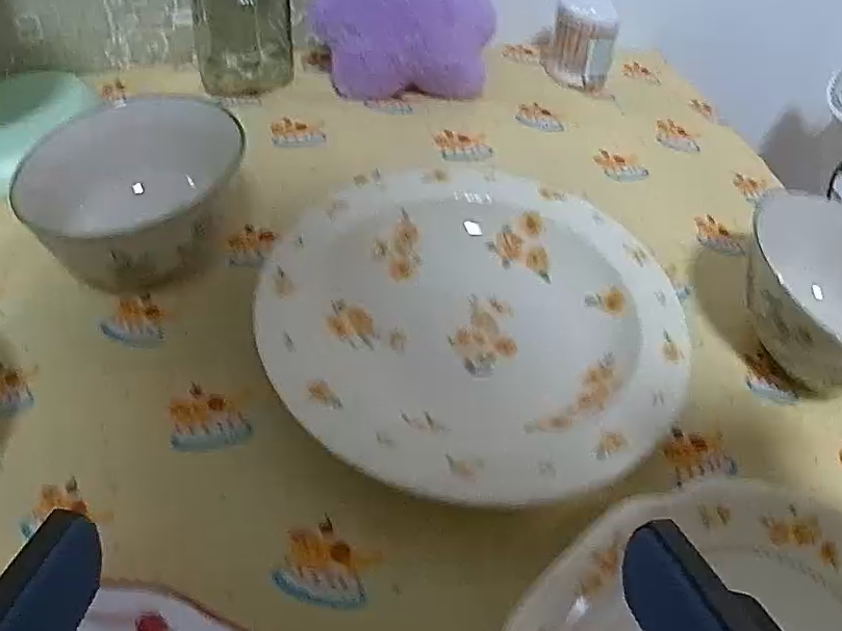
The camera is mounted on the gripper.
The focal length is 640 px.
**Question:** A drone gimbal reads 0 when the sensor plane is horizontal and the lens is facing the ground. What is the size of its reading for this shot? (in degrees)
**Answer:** ~42 deg

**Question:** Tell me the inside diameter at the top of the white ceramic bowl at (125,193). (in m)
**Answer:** ~0.12 meters

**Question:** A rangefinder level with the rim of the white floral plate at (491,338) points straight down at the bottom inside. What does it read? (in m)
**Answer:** ~0.03 meters

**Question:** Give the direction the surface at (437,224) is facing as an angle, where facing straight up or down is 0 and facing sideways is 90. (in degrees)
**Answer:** ~37 deg

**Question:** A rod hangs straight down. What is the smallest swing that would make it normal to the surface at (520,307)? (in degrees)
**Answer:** ~6 deg

